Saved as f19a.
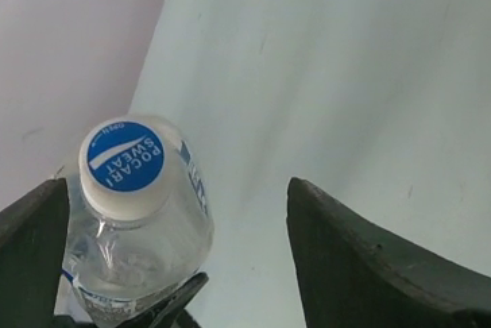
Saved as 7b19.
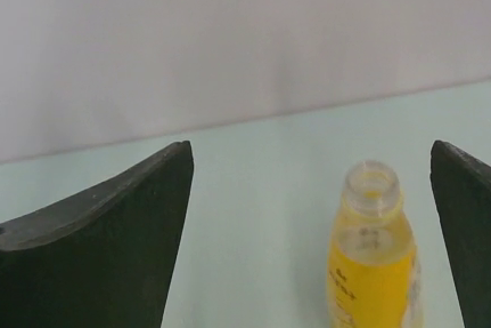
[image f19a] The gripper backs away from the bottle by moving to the right.
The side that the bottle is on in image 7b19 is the right.
